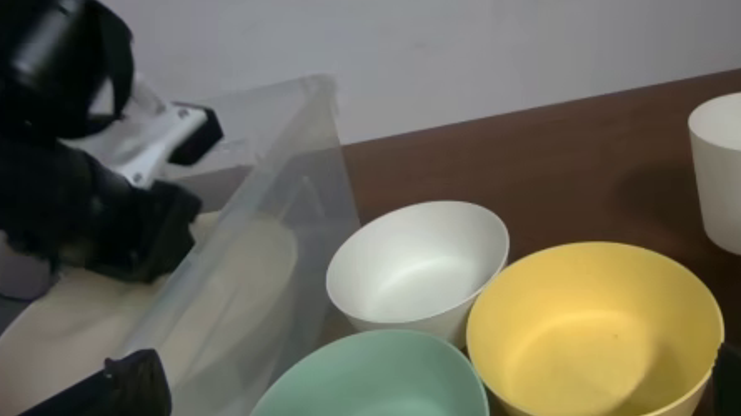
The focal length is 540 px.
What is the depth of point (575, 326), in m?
0.318
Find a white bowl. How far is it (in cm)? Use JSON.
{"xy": [415, 267], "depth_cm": 40.2}
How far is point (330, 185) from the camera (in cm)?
41.6
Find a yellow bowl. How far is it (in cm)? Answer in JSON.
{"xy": [595, 323], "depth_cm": 31.6}
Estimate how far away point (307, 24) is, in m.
0.587
